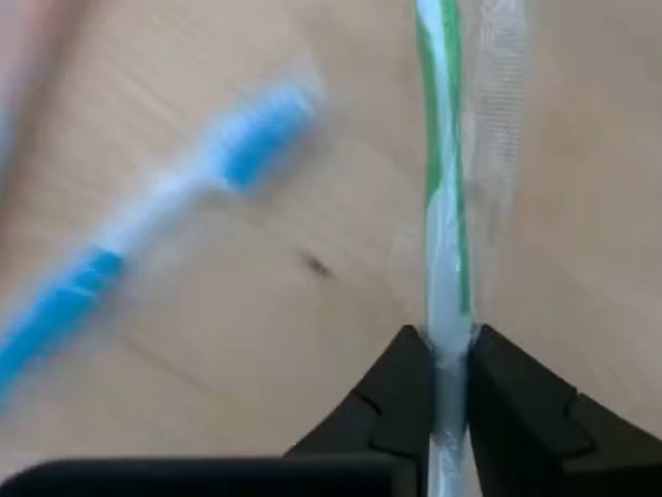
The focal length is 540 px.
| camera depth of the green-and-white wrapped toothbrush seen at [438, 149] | 14.6 centimetres. |
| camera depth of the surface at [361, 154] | 14.9 centimetres. |
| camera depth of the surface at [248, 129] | 15.2 centimetres. |
